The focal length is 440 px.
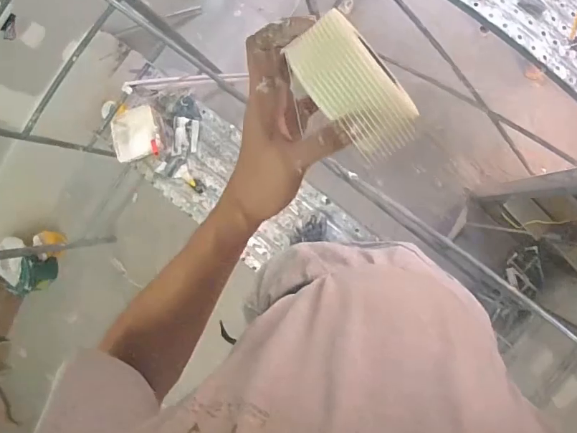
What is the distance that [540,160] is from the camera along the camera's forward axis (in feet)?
6.069

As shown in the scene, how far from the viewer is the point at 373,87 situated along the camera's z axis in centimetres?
30.0

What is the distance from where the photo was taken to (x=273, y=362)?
12.60 inches

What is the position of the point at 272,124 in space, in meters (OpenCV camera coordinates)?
(-0.013, -0.071, 0.334)

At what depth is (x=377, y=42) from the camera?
220.6cm

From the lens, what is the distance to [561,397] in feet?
4.225

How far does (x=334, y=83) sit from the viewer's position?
0.302 meters

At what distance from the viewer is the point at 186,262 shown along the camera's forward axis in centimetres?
38.0

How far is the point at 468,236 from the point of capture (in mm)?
2221

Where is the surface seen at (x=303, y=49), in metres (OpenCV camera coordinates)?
(0.010, -0.122, 0.306)

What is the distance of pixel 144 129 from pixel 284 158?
4.522ft

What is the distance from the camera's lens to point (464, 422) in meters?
0.259

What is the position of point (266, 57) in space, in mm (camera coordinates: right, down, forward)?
(-18, -123, 326)
